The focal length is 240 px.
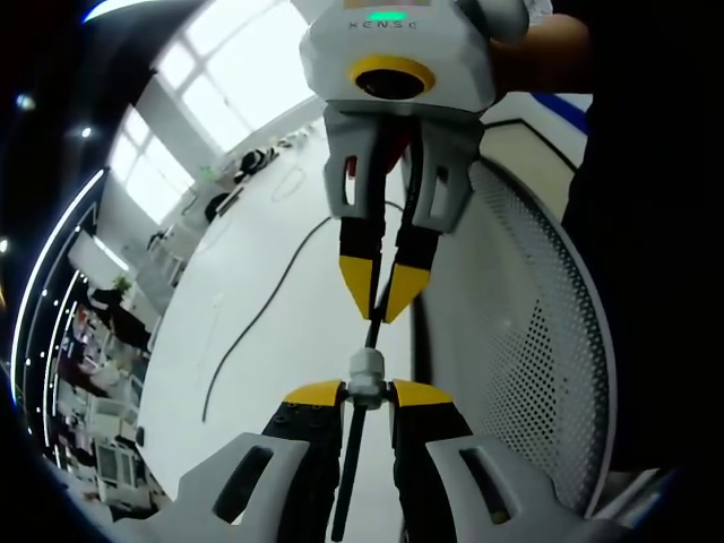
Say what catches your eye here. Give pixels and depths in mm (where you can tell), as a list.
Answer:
- gland (365, 372): 114 mm
- cable (247, 328)

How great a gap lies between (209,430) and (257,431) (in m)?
0.183

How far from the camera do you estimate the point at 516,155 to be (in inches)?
57.74

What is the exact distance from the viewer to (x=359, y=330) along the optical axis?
37.9 cm

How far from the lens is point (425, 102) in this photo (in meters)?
0.075

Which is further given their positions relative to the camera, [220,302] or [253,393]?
[220,302]

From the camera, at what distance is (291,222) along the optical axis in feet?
2.277

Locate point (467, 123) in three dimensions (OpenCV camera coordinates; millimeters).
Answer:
(48, -71, 90)

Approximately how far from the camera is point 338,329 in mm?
398

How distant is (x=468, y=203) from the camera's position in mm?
110

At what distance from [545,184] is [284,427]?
1.806 metres

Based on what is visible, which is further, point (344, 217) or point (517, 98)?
point (517, 98)

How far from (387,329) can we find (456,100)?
1.080ft

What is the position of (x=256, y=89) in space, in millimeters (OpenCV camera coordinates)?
(-1084, -1815, 1664)

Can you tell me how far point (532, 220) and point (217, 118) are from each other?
2.979m

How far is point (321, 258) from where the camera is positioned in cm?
52.5

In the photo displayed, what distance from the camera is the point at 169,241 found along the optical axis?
2.476 meters

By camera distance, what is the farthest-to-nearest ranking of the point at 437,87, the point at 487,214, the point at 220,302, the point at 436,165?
the point at 220,302, the point at 487,214, the point at 436,165, the point at 437,87
